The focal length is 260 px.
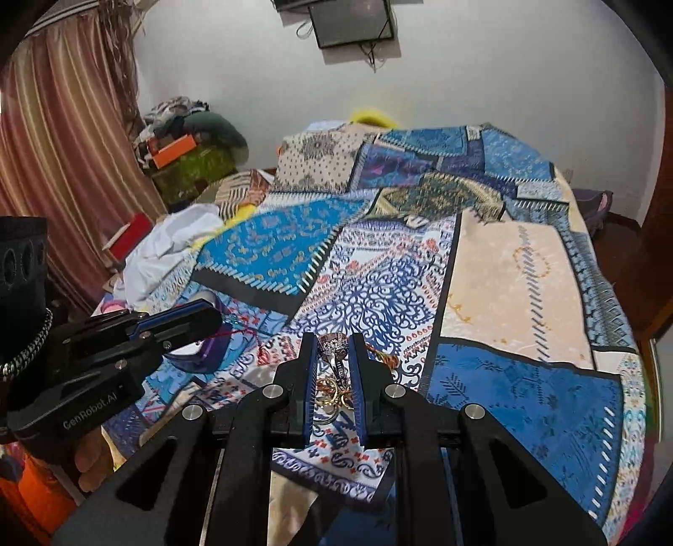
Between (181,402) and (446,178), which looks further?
(446,178)

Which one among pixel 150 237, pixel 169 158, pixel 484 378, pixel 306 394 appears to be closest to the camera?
pixel 306 394

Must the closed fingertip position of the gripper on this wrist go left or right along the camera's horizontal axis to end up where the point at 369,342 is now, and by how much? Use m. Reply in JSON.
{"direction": "right", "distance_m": 0.031}

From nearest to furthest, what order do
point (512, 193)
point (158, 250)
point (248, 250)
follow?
point (248, 250), point (512, 193), point (158, 250)

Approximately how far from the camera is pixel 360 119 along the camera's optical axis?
126.2cm

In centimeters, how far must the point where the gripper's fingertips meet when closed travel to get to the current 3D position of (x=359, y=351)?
3.1

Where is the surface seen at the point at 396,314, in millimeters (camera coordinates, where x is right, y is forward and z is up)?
(57, 209, -30)

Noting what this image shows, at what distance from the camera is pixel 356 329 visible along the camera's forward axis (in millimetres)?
205

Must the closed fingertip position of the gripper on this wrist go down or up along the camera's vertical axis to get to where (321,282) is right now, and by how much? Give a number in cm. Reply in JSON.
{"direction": "up", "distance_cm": 3.1}

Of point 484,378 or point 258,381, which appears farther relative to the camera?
point 258,381

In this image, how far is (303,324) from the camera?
0.731ft

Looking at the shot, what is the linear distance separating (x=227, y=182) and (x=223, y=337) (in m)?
1.029

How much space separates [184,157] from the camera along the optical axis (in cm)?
127.3

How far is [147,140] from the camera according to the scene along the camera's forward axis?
4.153 ft

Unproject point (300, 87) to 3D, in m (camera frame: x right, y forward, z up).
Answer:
(-0.155, 1.194, 1.096)

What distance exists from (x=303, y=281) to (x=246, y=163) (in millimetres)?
1714

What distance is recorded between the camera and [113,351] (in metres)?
0.090

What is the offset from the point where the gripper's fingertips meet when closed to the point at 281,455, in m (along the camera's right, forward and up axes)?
(-0.030, 0.005, -0.075)

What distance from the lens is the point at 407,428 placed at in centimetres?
6.0

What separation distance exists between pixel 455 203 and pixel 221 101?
170.9 cm

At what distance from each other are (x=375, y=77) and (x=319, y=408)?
1.466 metres

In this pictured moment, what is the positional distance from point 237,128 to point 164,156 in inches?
21.69

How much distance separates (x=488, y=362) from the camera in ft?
0.507

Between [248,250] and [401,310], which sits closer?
[401,310]

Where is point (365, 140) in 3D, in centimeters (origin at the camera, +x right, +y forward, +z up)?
(10.1, 62.1, 36.6)

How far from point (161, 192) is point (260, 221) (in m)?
1.600

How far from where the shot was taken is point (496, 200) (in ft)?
1.272
